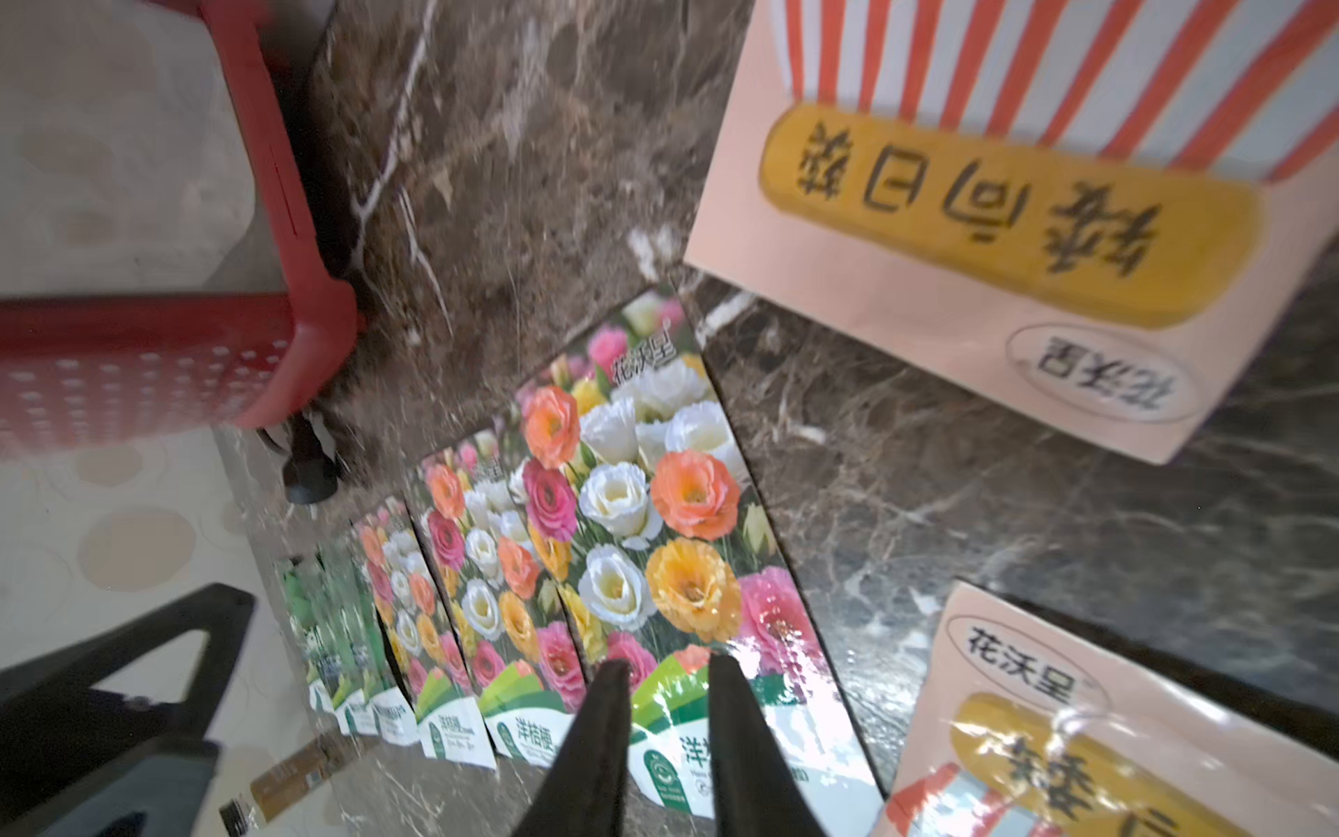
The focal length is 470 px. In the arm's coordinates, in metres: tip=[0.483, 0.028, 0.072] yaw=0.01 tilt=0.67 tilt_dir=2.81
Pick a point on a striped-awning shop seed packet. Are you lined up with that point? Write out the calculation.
Striped-awning shop seed packet: pixel (1034, 190)
Where the gripper would land if lowered straight down: (784, 559)
Gap right in the picture ≈ 0.045 m
Gap up in the picture ≈ 0.091 m
Picture right, in the arm's axes = (cos(yaw), sin(yaw)) = (cos(0.01), sin(0.01)) = (1.000, 0.010)
Picture up, in the arm's axes = (-sin(yaw), cos(yaw)) = (-0.010, 1.000)
Move = gap right * picture right + gap up * picture up = 0.045 * (1.000, 0.010) + 0.091 * (-0.010, 1.000) = (0.044, 0.091) m
Target = tip + move = (0.483, 0.028) + (0.044, 0.091) = (0.527, 0.119) m
Distance to move = sqrt(0.044^2 + 0.091^2) = 0.101 m
Lined up (within 0.02 m)? 0.101 >= 0.02, so no
